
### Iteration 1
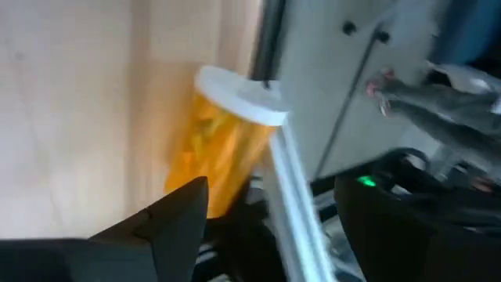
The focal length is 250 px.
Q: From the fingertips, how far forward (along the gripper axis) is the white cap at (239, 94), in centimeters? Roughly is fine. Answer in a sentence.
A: The forward distance from the fingertips along the tool axis to the white cap at (239, 94) is 3 cm.
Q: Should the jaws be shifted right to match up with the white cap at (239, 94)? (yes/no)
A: no

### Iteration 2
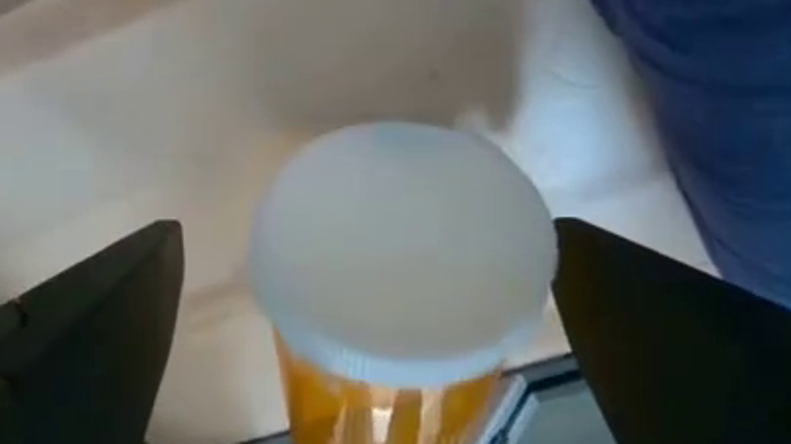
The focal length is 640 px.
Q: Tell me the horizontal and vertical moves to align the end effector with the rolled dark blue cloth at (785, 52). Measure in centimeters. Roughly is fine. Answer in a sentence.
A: The planar move that aligns the end effector with the rolled dark blue cloth at (785, 52) is 5 cm to the right and 4 cm up.
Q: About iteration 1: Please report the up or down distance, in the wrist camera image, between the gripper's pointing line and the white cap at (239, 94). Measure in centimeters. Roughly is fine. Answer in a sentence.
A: In the wrist view, the vertical jog that puts the tool tip in line with the white cap at (239, 94) is 4 cm up.
